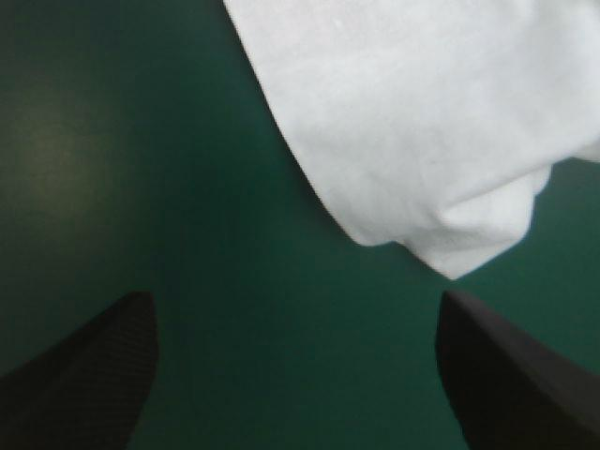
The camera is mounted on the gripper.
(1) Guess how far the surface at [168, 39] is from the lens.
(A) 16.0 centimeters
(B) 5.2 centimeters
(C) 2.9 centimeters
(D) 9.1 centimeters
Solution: A
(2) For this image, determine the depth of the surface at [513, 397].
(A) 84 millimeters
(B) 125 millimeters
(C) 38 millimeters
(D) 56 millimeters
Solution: A
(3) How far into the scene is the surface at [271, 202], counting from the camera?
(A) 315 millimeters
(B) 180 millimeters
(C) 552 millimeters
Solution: B
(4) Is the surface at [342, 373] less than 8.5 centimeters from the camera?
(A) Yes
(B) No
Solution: B
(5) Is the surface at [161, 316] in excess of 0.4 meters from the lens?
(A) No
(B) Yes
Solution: A
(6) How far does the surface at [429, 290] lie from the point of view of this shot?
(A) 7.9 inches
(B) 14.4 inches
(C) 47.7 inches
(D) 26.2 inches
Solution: A
